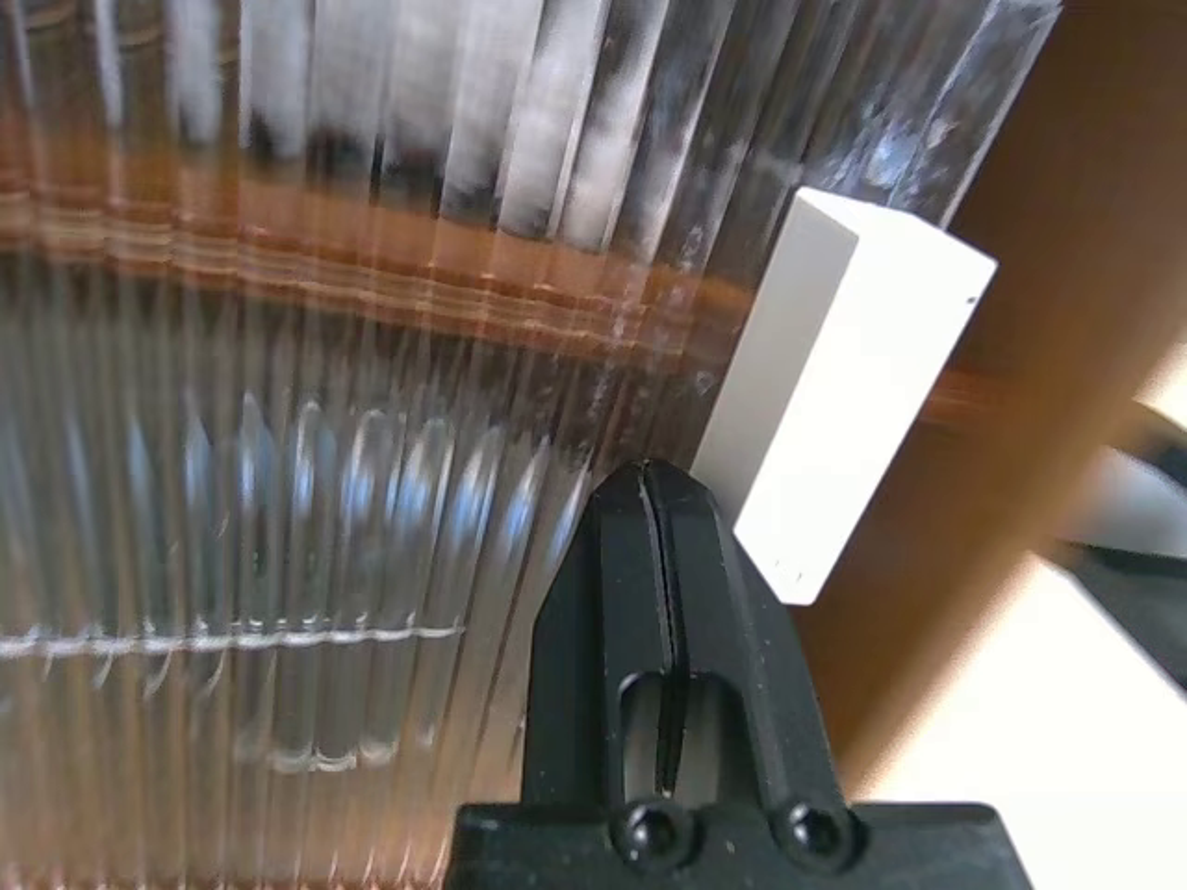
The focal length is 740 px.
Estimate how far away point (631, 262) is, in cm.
9.9
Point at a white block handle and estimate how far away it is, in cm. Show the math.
Position in the image: (844, 390)
Edge pixels: (736, 349), (903, 438)
Span in the image = sqrt((903 - 736)^2 + (438 - 349)^2) = 189 px
Physical span: about 2.3 cm
Distance from the camera = focal length * physical span / span in the image = 740 * 2.3 / 189 = 9.0 cm
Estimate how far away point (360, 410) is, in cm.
10.5
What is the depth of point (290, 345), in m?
0.098
